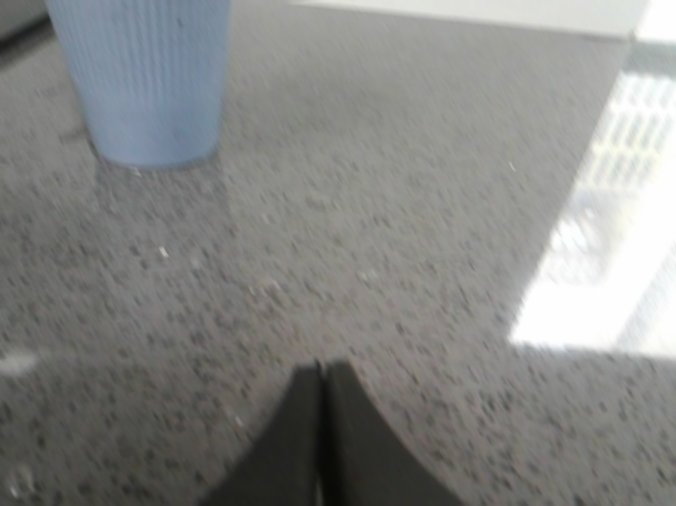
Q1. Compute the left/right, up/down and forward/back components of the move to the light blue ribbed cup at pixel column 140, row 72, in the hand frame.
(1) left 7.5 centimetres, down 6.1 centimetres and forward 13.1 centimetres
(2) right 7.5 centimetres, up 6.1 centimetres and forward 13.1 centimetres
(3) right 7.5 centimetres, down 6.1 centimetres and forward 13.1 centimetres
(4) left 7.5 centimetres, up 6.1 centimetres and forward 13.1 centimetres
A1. 4

